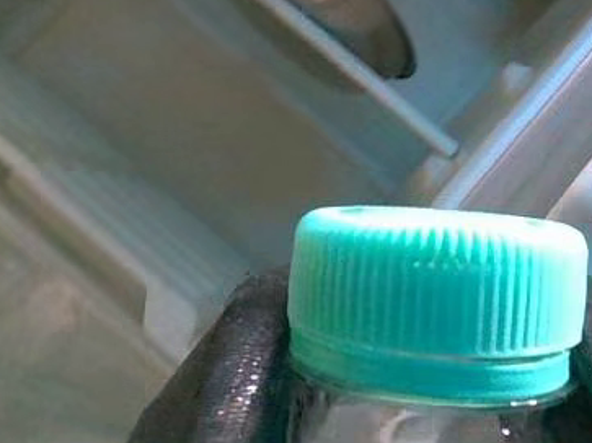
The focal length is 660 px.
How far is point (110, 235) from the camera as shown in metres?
0.341

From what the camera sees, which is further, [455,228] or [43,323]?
[43,323]

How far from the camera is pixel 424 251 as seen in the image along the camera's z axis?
6.3cm

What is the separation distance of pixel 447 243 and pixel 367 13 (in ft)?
1.025

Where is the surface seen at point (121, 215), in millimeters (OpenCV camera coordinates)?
(-93, -3, 360)

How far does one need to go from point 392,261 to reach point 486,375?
0.015 m

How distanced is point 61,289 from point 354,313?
313mm

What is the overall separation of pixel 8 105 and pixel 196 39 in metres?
0.240

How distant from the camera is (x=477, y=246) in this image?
63mm

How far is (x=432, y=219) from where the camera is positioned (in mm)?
66

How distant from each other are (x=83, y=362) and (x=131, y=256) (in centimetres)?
6.4

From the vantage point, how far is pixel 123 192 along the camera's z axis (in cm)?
40.2

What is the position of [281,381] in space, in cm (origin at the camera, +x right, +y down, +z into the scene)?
(-0.2, 1.7, 6.8)

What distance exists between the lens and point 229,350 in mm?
71

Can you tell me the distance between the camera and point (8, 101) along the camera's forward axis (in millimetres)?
405

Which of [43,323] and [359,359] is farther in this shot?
[43,323]

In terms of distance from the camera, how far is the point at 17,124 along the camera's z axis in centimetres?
37.3

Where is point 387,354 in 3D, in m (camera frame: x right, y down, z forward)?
(0.009, 0.013, 0.064)

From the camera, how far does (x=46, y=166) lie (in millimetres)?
353
